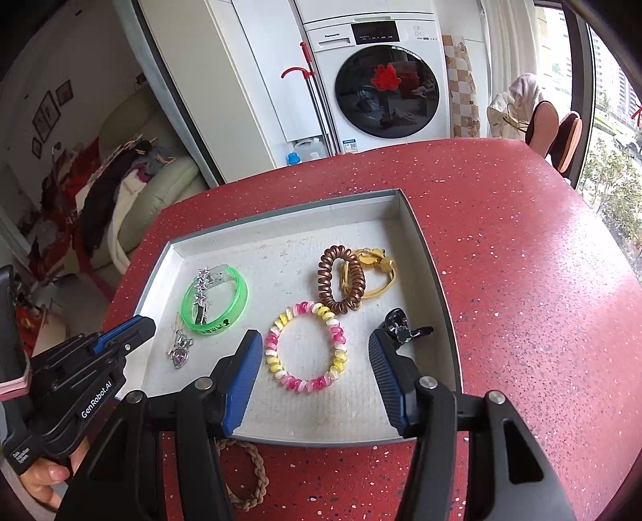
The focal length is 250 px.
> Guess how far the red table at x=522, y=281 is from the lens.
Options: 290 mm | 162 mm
162 mm
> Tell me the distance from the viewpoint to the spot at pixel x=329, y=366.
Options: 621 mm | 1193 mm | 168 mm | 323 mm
168 mm
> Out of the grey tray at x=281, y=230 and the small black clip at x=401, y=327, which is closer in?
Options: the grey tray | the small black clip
the small black clip
